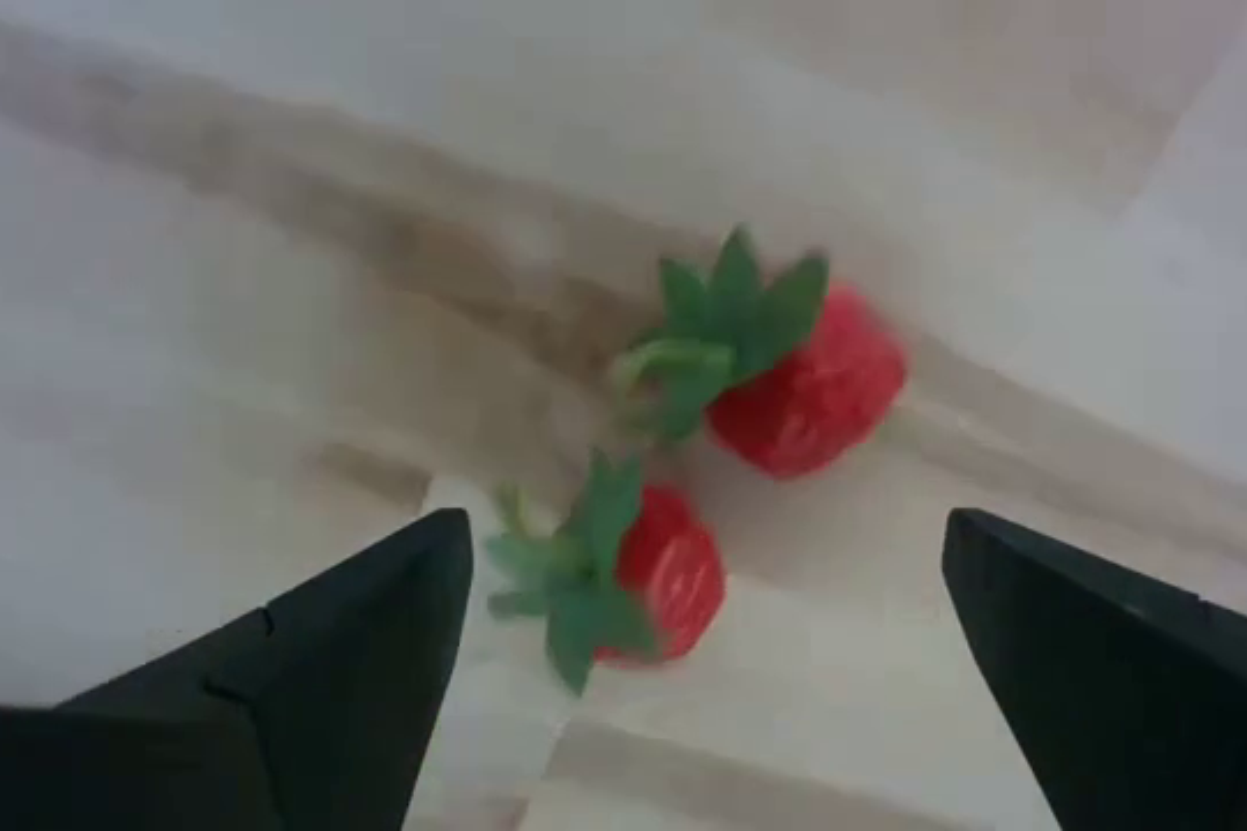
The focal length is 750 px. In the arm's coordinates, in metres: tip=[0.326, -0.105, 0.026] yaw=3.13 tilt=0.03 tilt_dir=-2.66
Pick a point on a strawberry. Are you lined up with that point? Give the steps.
Strawberry: pixel (772, 358)
Going straight down, the gripper lands at: (712, 450)
Gap right in the image ≈ 0.005 m
Gap up in the image ≈ 0.025 m
Image right, in the arm's axes = (cos(yaw), sin(yaw)) = (cos(3.13), sin(3.13)) = (-1.000, 0.012)
Image up, in the arm's axes = (-sin(yaw), cos(yaw)) = (-0.012, -1.000)
Move = gap right × image right + gap up × image up = 0.005 × (-1.000, 0.012) + 0.025 × (-0.012, -1.000) = (-0.005, -0.025) m
New position = tip + move = (0.326, -0.105) + (-0.005, -0.025) = (0.321, -0.130) m
Distance to move = √((-0.005)² + (-0.025)²) = 0.025 m
Lined up (within 0.02 m)? 0.025 ≥ 0.02, so no
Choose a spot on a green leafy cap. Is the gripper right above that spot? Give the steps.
Green leafy cap: pixel (737, 324)
Going straight down, the gripper lands at: (712, 450)
Gap right in the image ≈ 0.001 m
Gap up in the image ≈ 0.029 m
Image right, in the arm's axes = (cos(yaw), sin(yaw)) = (cos(3.13), sin(3.13)) = (-1.000, 0.012)
Image up, in the arm's axes = (-sin(yaw), cos(yaw)) = (-0.012, -1.000)
Move = gap right × image right + gap up × image up = 0.001 × (-1.000, 0.012) + 0.029 × (-0.012, -1.000) = (-0.001, -0.029) m
New position = tip + move = (0.326, -0.105) + (-0.001, -0.029) = (0.325, -0.134) m
Distance to move = √((-0.001)² + (-0.029)²) = 0.029 m
Lined up (within 0.02 m)? 0.029 ≥ 0.02, so no
